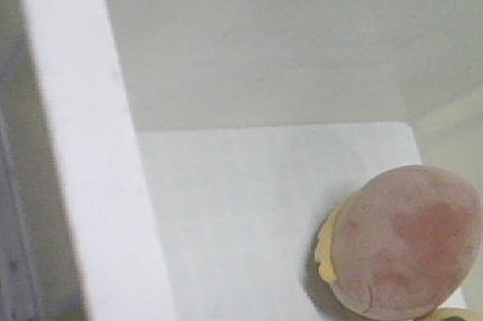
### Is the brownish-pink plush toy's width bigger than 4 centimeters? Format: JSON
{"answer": true}

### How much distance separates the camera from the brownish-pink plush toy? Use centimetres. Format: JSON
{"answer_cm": 34.6}

